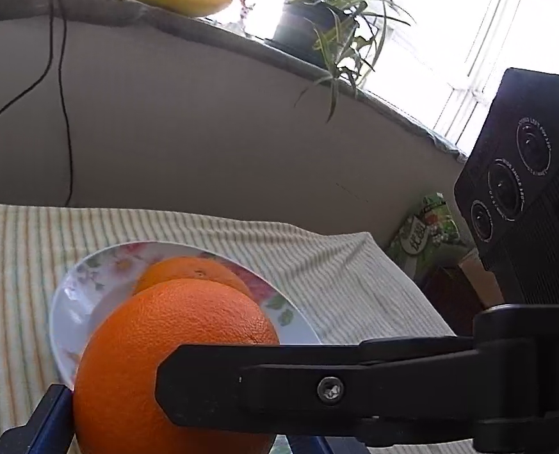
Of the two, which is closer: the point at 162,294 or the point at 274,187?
the point at 162,294

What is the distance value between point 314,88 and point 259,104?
0.327 feet

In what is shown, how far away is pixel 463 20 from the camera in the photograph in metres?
1.648

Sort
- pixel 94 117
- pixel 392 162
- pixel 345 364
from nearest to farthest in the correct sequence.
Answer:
pixel 345 364 < pixel 94 117 < pixel 392 162

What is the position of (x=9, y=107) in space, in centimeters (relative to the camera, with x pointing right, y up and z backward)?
(-31.3, 16.1, -38.3)

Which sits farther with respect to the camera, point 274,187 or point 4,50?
point 274,187

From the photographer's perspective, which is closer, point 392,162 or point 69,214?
point 69,214

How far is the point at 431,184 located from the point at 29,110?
83.6 centimetres

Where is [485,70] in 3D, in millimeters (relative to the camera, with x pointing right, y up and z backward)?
(1147, 858, -1792)

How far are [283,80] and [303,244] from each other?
270 mm

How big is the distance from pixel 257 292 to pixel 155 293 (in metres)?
0.191

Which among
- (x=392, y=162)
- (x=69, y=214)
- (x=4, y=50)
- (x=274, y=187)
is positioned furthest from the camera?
(x=392, y=162)

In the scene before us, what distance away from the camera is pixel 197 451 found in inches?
3.08

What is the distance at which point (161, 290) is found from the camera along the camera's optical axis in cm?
10.5

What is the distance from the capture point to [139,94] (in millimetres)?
474

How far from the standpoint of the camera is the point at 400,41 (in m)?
1.558

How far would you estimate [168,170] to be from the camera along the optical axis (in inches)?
22.18

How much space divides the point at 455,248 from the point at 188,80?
0.709m

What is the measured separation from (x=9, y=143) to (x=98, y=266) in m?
0.314

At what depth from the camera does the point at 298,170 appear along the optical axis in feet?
2.254

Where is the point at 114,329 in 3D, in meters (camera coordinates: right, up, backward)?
(-0.042, -0.026, -0.093)

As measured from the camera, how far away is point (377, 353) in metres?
0.063

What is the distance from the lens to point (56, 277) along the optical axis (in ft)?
0.786
